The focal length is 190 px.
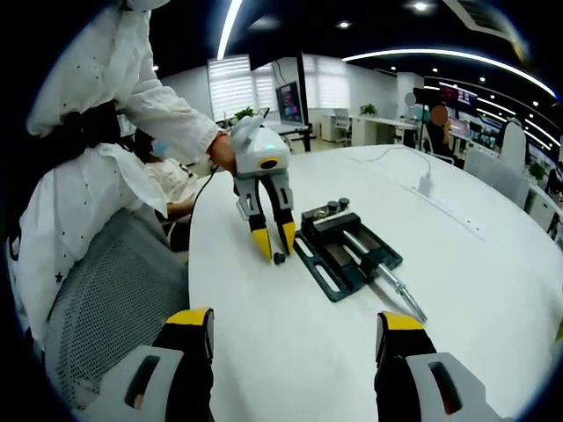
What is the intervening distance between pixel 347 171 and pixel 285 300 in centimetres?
48.3

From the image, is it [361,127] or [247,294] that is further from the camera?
[361,127]

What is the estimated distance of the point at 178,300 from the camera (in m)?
0.236

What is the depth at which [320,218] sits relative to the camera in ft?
0.949

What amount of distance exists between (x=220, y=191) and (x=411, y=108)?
4.224m

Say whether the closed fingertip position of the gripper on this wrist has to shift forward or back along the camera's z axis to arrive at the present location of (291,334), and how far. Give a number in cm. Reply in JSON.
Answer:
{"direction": "forward", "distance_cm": 6.3}

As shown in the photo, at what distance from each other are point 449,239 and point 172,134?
1.849ft

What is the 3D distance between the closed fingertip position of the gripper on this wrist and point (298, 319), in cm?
9.4

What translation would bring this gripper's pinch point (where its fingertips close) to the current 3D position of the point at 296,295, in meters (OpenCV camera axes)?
(0.004, 0.032, 0.107)

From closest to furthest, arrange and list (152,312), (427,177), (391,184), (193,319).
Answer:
(193,319), (152,312), (427,177), (391,184)

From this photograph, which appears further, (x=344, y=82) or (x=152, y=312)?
(x=344, y=82)

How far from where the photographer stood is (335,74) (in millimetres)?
3749

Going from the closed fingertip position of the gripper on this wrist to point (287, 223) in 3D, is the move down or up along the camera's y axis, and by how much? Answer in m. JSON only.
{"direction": "up", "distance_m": 0.063}

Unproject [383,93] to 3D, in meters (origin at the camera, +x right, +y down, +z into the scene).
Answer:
(2.967, -4.188, 4.330)

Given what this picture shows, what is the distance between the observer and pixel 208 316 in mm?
123

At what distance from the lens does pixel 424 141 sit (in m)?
2.951

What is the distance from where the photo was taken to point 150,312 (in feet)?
0.580

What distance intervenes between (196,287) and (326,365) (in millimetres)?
211

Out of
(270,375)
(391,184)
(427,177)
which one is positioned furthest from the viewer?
(391,184)

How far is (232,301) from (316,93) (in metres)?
5.183

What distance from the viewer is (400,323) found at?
0.371 ft

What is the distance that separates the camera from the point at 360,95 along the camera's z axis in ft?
13.914

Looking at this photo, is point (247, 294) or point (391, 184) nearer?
point (247, 294)

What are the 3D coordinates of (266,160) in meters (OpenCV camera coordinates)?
(-0.031, -0.082, 0.229)

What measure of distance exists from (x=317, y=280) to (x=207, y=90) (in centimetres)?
462.1

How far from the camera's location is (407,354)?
7.7 centimetres

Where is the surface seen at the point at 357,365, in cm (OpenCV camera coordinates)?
(7.1, 15.0, 14.8)
